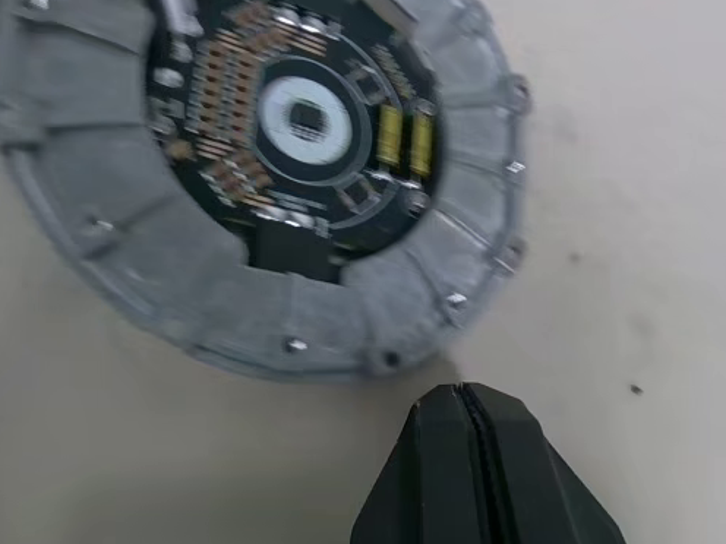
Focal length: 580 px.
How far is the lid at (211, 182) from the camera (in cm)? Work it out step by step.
Physical span ~ 8.3 cm
Edge pixels: (15, 182), (523, 182)
Span in pixels = 523 - 15 = 508 px
Distance from the camera = focal length * physical span / span in pixels = 580 * 8.3 / 508 = 9.5 cm
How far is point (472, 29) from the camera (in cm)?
10.7
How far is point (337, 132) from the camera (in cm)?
9.7
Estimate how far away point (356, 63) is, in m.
0.100
